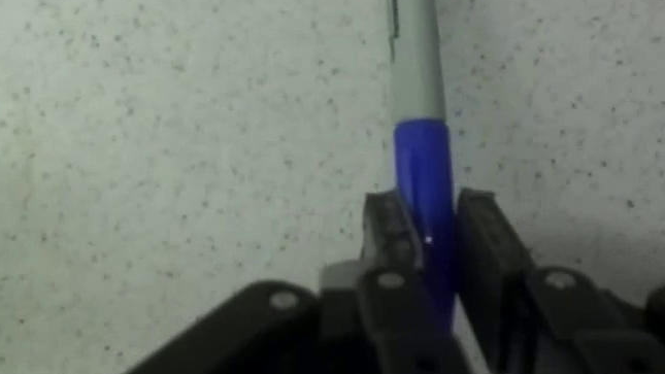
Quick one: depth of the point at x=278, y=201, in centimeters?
21.6 centimeters
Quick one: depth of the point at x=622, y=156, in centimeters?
22.3 centimeters
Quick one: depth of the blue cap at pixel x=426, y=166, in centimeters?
17.6 centimeters
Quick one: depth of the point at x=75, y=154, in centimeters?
20.7 centimeters
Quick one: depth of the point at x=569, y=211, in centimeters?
22.5 centimeters
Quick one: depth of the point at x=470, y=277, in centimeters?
16.1 centimeters
